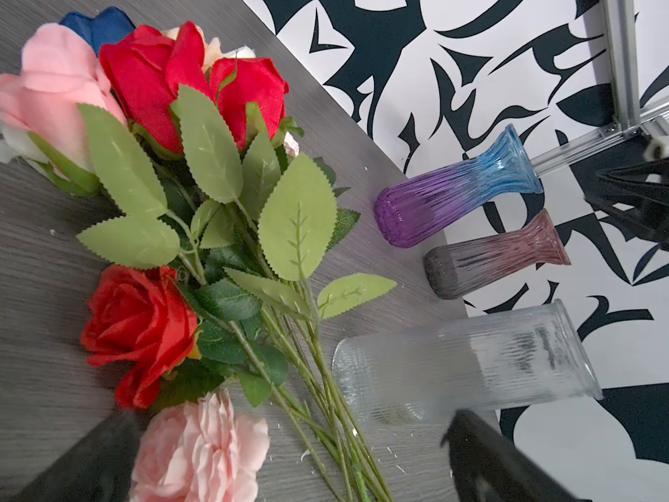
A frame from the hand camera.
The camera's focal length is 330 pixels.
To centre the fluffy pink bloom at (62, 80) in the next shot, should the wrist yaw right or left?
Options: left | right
left
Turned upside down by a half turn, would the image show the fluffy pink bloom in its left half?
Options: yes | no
no
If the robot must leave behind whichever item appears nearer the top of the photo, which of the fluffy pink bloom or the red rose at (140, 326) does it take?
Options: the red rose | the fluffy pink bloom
the red rose
